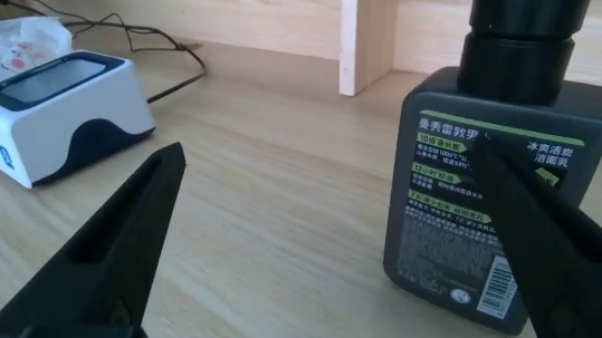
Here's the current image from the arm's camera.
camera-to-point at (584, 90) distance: 0.122 m.
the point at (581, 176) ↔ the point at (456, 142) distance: 0.038 m.
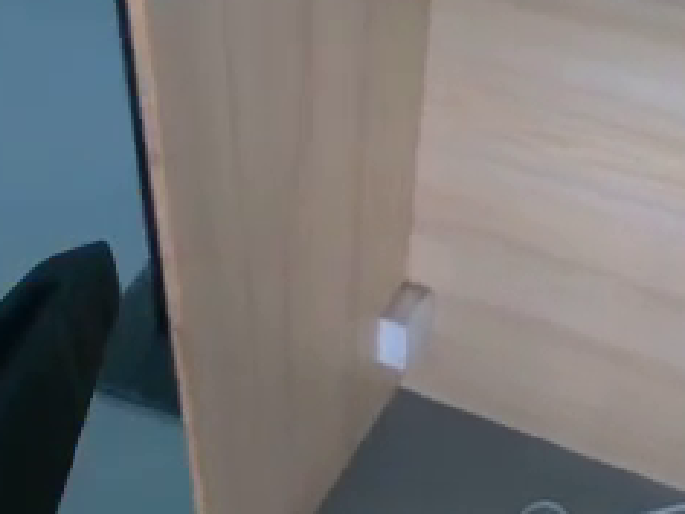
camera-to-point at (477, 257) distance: 1.254 m.
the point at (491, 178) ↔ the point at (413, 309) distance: 0.217 m.
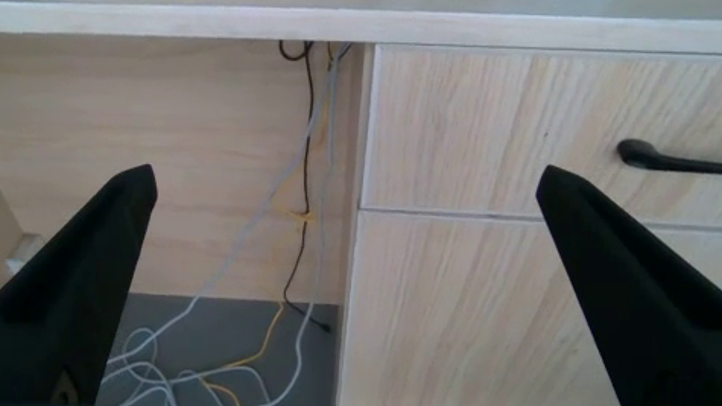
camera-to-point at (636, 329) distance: 0.097 m.
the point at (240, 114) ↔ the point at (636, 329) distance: 0.897 m.
